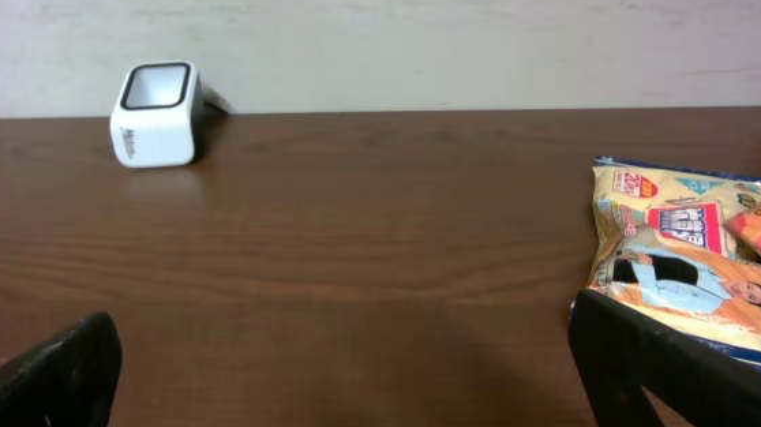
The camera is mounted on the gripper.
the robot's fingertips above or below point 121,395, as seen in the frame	Above.
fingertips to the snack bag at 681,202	378 mm.
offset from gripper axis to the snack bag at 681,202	Right by 277 mm; down by 90 mm.
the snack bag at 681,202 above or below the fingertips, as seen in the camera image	Above.
